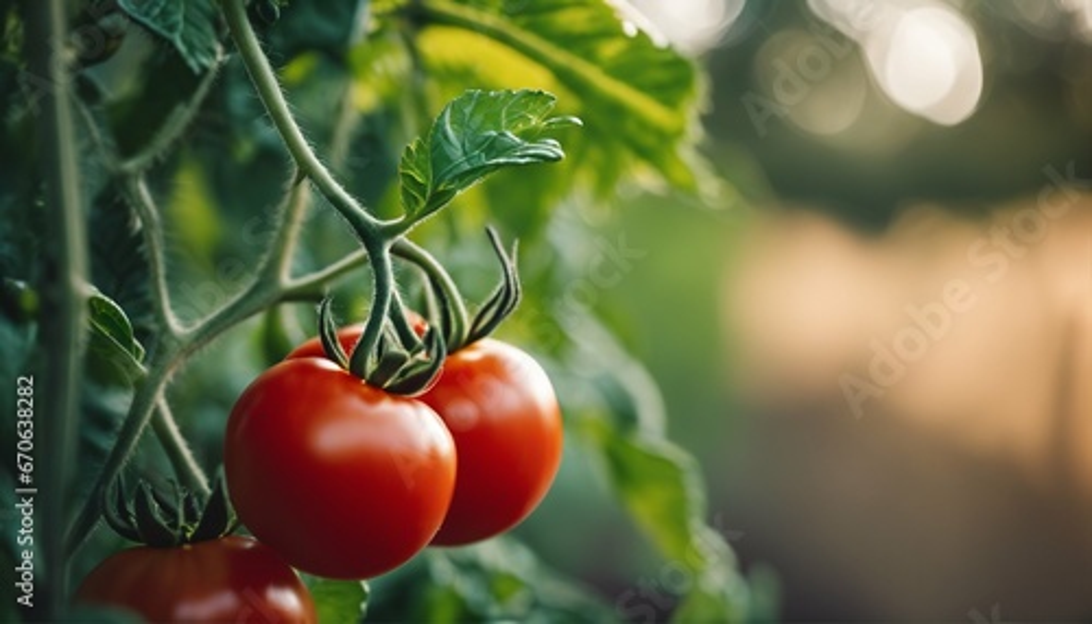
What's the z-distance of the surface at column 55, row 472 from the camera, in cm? From the lens, the surface at column 55, row 472 is about 50.0cm away.
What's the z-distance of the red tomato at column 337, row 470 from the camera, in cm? From the lens, the red tomato at column 337, row 470 is about 58.8cm away.
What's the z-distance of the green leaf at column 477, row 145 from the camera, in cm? From the lens, the green leaf at column 477, row 145 is about 59.0cm away.
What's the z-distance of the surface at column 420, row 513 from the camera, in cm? From the lens, the surface at column 420, row 513 is about 59.5cm away.
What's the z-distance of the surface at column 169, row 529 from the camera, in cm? From the lens, the surface at column 169, row 529 is about 59.8cm away.
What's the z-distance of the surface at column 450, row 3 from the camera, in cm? From the lens, the surface at column 450, row 3 is about 83.8cm away.
